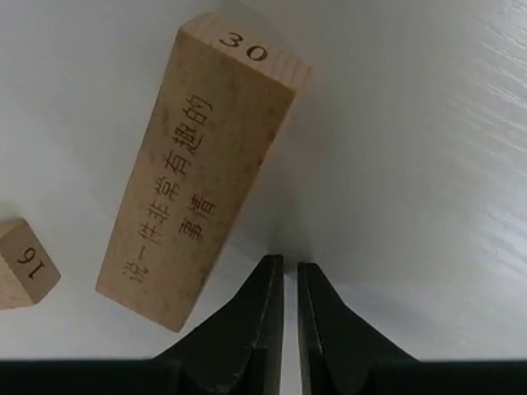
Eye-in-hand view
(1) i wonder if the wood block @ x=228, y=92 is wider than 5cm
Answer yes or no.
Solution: no
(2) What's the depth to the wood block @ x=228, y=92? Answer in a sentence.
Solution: Its depth is about 9.9cm.
